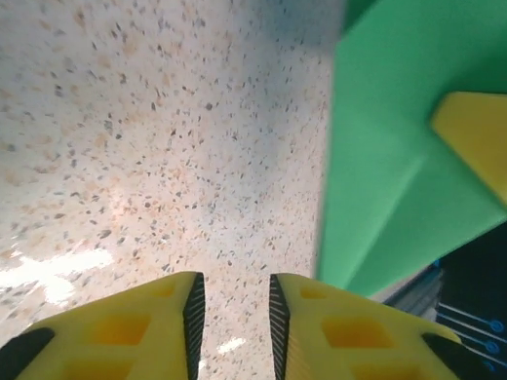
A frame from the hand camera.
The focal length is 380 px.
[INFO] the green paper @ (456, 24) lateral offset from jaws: 79 millimetres to the right
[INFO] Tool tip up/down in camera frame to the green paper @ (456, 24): up
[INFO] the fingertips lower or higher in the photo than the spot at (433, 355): higher
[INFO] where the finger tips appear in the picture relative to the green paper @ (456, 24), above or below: below
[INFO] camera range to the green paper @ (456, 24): 136 millimetres
